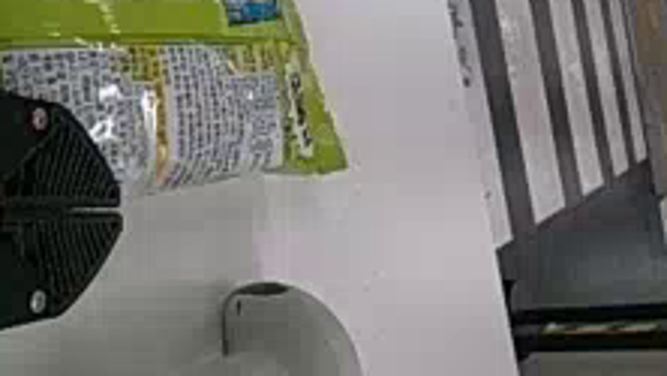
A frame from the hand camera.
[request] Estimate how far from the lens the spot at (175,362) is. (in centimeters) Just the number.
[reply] 28.3
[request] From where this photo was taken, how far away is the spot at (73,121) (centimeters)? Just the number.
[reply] 19.0
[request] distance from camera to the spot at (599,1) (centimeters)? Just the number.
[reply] 495.4
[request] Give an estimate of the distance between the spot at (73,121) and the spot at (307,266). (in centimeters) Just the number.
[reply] 20.2
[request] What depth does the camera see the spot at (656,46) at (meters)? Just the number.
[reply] 6.463
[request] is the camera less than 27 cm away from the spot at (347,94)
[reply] No
